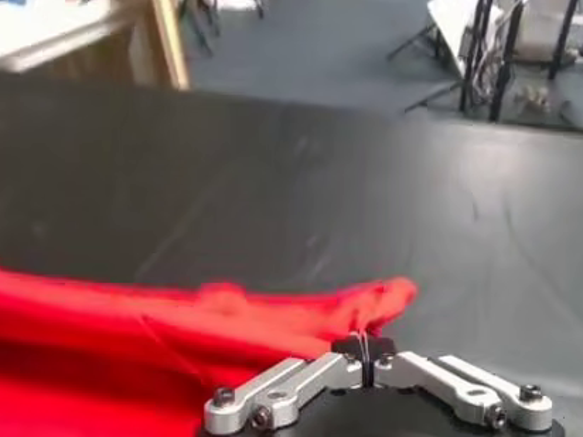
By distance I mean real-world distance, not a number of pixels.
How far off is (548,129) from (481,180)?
7.000 ft

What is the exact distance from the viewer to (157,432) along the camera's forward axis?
25.9 cm

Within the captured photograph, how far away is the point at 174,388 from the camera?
0.268 m

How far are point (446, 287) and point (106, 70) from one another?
3.847ft

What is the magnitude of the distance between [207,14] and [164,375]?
13.775 feet

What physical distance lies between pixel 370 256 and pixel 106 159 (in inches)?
11.46

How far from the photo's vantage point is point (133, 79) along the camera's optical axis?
128.1cm

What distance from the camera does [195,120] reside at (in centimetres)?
55.4

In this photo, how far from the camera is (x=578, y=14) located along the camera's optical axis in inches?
128.15

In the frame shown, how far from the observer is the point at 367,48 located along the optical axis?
333.9cm

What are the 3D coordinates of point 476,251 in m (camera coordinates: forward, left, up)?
(0.349, -0.143, -0.025)

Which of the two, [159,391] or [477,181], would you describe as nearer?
[159,391]

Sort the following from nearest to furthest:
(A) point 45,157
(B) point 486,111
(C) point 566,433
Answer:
(C) point 566,433 < (A) point 45,157 < (B) point 486,111

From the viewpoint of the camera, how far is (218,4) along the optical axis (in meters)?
4.319

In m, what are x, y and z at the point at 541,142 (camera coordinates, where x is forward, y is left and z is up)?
(0.490, -0.274, 0.084)

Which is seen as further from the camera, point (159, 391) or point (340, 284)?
point (340, 284)

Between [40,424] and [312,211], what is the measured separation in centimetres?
23.8

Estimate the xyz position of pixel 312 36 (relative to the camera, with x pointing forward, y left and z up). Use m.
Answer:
(3.627, -0.167, 1.393)

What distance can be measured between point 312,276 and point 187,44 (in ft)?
11.474

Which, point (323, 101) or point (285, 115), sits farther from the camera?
point (323, 101)

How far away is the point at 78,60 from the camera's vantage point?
47.99 inches

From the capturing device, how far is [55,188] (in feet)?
1.464

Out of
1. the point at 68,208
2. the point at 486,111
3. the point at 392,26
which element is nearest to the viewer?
the point at 68,208
